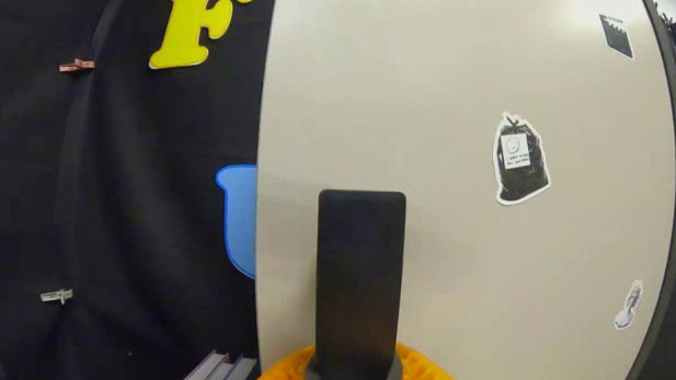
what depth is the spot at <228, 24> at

~31.3 inches

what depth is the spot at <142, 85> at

~32.2 inches

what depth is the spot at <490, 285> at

~6.7 inches

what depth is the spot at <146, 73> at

~32.1 inches

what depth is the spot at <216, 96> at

~31.8 inches

